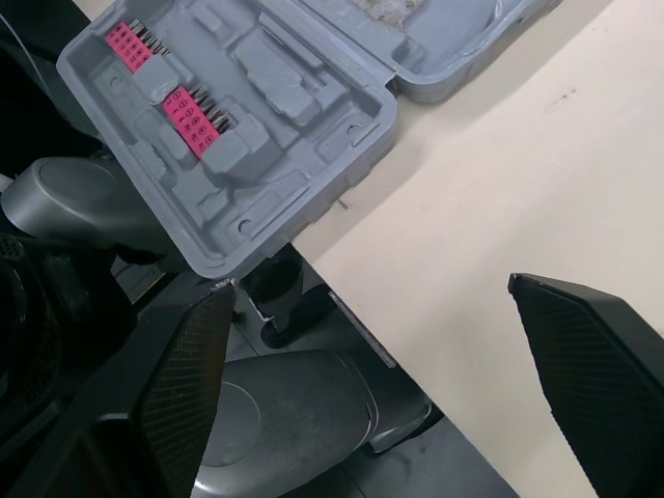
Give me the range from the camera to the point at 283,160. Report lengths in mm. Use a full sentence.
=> Measured from the camera, the point at 283,160 is 203 mm away.
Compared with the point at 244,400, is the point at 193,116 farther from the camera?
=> no
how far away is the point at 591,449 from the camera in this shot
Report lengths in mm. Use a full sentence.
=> Relative to the camera, the point at 591,449 sits at a depth of 72 mm.
